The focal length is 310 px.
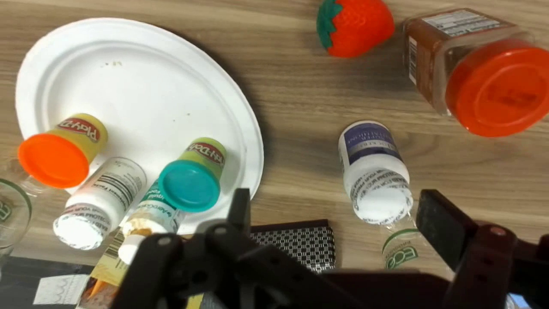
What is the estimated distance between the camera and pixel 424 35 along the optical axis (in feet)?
0.620

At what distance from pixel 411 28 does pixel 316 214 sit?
7.87 inches

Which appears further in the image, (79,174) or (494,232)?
(79,174)

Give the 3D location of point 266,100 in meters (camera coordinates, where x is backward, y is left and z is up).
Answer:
(-0.269, 0.008, 0.048)

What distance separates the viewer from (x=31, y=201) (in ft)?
0.985

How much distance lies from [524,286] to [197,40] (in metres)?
0.244

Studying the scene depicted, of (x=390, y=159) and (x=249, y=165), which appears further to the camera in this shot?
(x=249, y=165)

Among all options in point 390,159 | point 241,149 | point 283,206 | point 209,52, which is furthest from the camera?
point 283,206

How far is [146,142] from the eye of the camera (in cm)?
30.3

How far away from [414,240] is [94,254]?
0.388 meters

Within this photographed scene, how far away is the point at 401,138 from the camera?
0.279 meters

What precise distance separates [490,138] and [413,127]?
0.218ft

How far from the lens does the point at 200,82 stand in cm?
25.7

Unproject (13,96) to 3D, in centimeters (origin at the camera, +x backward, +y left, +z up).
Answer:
(-28.8, 24.0, 5.5)

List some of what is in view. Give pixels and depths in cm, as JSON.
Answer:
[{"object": "white bottle", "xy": [110, 184], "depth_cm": 28.0}, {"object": "orange-lidded pot", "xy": [54, 160], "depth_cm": 25.8}, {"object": "white plate", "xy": [128, 82], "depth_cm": 27.0}, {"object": "teal-lidded pot", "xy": [189, 184], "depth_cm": 25.9}, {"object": "red strawberry", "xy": [362, 28], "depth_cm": 19.3}, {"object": "blue-labelled bottle", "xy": [369, 146], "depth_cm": 23.6}]

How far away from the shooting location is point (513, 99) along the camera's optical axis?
0.143 meters

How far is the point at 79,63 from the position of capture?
0.259 metres

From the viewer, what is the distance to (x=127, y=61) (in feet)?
0.850
